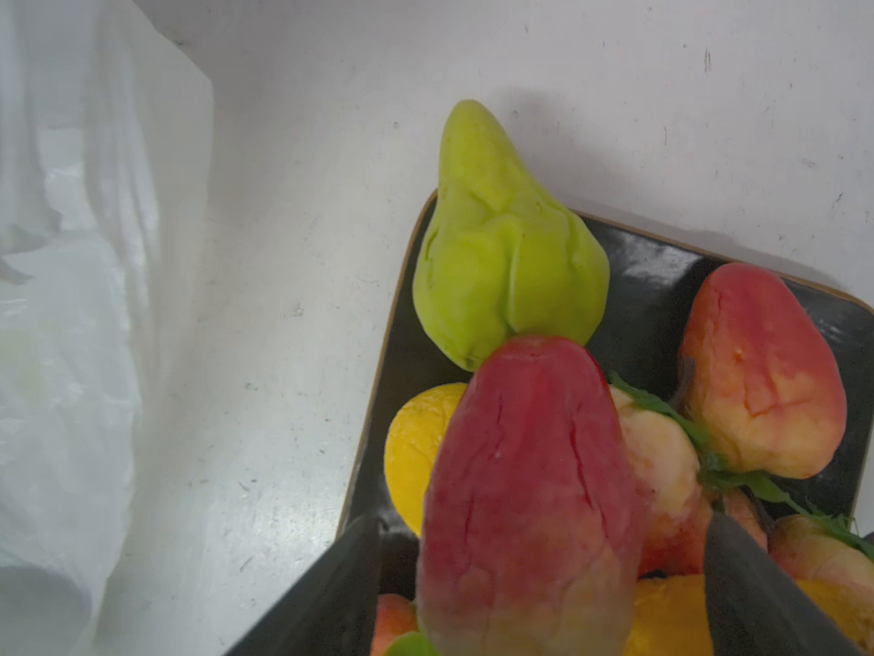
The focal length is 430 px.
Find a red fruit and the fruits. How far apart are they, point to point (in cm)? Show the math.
Red fruit: pixel (530, 496), depth ~ 8.7 cm
Fruits: pixel (760, 376), depth ~ 14.5 cm
Offset across the image ~ 8.2 cm
Depth offset = 14.5 - 8.7 = 5.8 cm
Total distance = sqrt(offset across the image**2 + depth offset**2) = sqrt(8.2**2 + 5.8**2) = 10.0 cm
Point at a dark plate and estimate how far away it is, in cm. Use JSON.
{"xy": [646, 290], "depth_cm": 18.3}
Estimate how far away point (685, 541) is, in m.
0.130
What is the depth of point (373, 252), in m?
0.196
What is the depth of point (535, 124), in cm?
20.1
